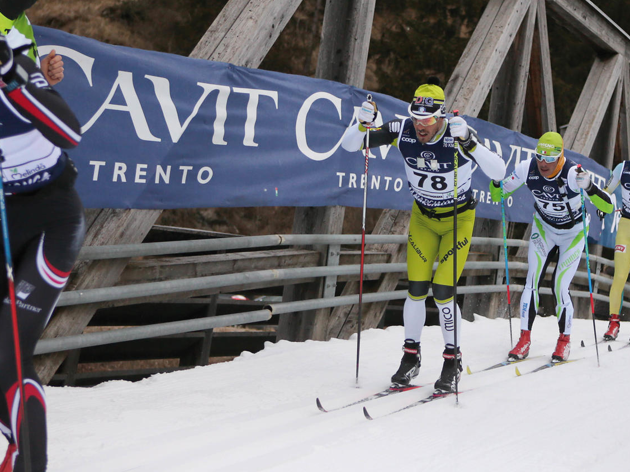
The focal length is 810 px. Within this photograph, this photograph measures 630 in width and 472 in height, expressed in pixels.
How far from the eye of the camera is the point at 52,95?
299 centimetres

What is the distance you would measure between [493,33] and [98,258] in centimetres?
576

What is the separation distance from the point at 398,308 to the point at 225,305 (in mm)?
2943

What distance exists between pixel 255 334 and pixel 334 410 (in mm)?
4312

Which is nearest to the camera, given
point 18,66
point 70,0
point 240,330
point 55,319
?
point 18,66

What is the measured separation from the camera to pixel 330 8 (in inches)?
288

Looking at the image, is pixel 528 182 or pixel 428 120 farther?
pixel 528 182

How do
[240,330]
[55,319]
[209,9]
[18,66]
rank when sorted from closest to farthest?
[18,66], [55,319], [240,330], [209,9]

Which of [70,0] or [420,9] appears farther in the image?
[70,0]

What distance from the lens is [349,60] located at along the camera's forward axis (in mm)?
7278

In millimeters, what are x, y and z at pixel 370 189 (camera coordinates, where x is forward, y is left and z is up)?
(7473, -513, 428)

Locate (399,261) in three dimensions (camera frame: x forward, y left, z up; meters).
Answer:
(8.22, -0.86, -0.26)

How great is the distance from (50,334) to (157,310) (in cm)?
267

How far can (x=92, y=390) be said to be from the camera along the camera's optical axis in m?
5.03

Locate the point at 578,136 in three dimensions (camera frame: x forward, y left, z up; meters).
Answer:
(11.65, -3.86, 1.47)

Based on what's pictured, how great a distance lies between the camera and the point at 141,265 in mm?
5623

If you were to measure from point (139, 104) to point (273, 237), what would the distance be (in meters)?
1.68

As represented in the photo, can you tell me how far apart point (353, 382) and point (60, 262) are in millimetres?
3061

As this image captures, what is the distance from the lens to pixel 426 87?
17.7ft

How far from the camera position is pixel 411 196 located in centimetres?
803

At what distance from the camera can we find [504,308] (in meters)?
10.1

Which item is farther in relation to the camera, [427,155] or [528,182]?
[528,182]

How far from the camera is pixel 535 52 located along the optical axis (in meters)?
10.2
